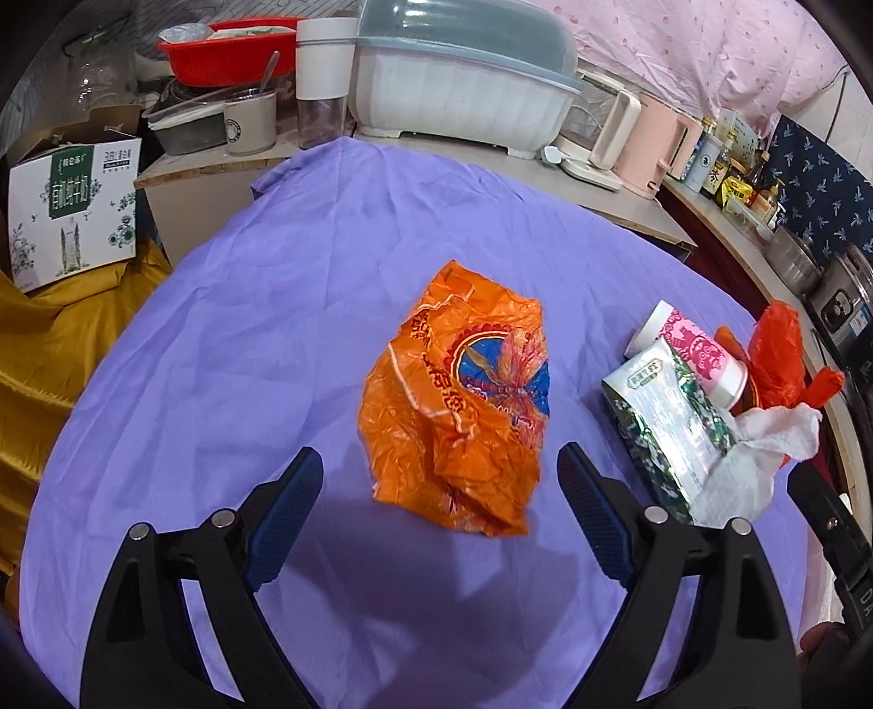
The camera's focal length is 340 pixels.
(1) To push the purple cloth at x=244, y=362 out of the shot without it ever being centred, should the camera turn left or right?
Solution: right
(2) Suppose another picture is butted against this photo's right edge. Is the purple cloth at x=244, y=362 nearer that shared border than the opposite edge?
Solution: no
